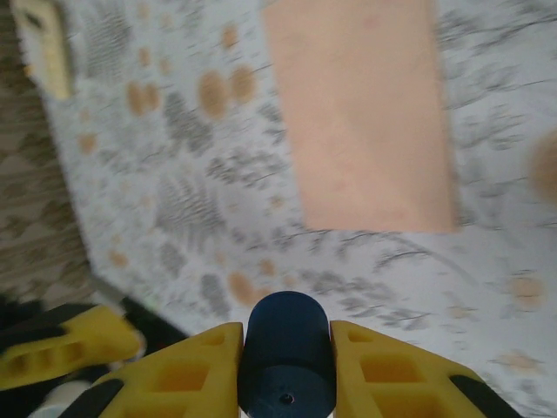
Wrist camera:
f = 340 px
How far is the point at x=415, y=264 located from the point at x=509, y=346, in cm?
approximately 6.6cm
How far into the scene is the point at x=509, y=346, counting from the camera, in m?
approximately 0.191m
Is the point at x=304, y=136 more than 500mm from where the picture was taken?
no
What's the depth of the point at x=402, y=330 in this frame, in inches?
approximately 9.3in
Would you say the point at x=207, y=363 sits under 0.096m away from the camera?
yes
